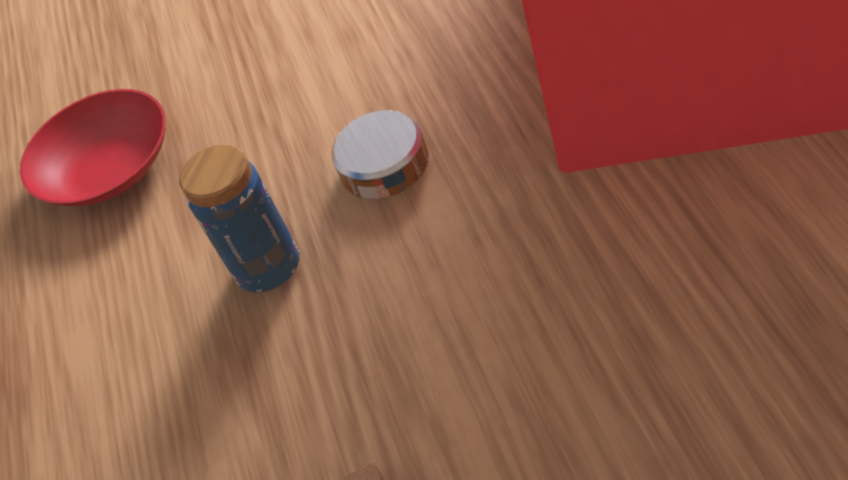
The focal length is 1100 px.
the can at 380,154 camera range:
97.6 centimetres
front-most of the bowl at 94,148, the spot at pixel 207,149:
The spot at pixel 207,149
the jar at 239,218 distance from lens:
87.8 centimetres
